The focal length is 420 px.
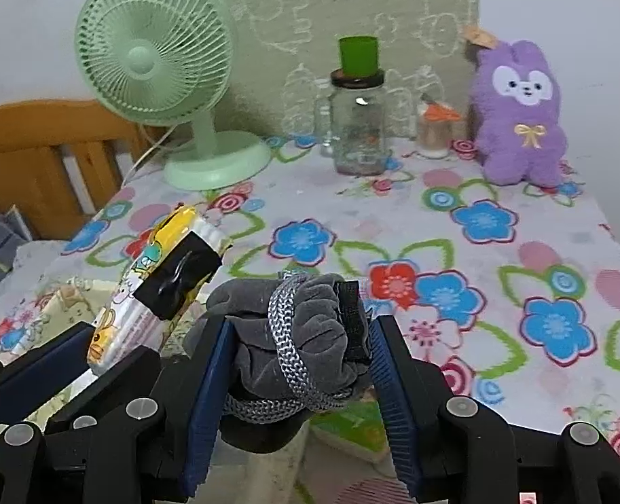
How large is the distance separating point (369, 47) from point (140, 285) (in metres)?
0.45

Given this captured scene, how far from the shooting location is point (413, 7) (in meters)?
0.53

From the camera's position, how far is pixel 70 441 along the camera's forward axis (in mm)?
70

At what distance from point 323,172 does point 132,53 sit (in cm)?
30.9

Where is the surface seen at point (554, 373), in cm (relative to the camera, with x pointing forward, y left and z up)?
(29.8, -20.4, -10.5)

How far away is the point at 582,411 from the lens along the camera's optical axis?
264 mm

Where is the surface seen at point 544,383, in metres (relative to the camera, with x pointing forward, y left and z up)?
(0.293, -0.191, -0.110)

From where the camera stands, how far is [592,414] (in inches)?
10.26

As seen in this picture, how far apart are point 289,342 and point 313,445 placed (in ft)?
0.68

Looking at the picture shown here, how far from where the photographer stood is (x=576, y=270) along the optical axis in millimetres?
387

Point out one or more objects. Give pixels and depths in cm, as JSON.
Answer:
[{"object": "green desk fan", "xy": [161, 62], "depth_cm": 42.6}, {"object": "grey velvet drawstring pouch", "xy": [297, 335], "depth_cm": 11.1}, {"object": "purple plush bunny", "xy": [521, 113], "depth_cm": 48.6}, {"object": "tissue pack", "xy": [161, 280], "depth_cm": 14.4}, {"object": "flowered cloth", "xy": [474, 274], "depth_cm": 40.3}, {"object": "small container", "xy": [433, 130], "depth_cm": 56.9}]

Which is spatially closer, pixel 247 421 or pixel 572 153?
pixel 247 421

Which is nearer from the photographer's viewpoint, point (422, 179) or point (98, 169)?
point (422, 179)

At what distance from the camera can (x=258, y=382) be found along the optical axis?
0.12 meters

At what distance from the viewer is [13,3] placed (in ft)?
1.95

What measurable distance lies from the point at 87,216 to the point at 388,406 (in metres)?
0.99

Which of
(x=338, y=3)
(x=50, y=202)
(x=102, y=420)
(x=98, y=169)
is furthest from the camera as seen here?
(x=50, y=202)

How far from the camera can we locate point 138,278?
142 mm
